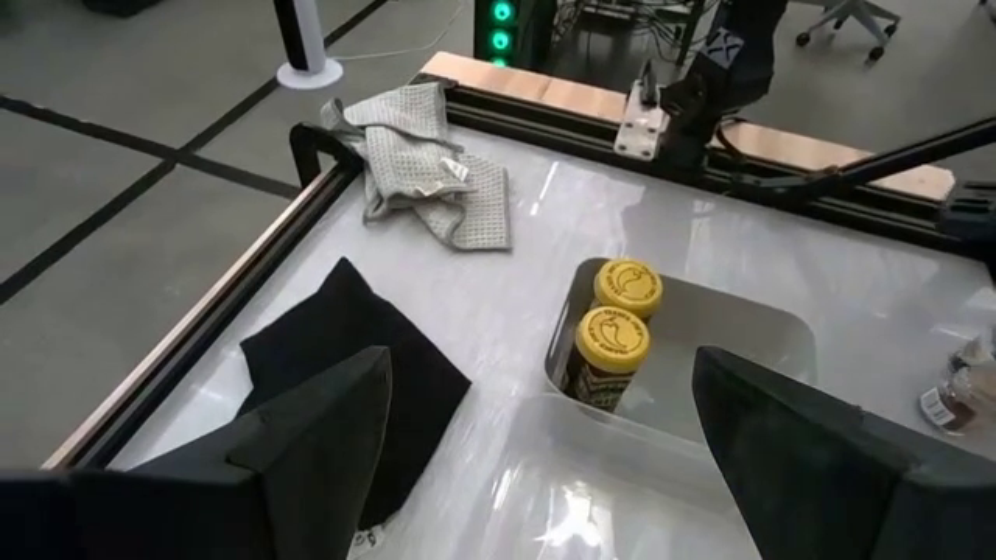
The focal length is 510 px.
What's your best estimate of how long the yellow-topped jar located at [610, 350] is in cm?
about 7.3 cm
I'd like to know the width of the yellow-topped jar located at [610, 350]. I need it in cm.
about 4.4 cm
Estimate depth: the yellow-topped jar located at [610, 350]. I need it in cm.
about 33.2 cm
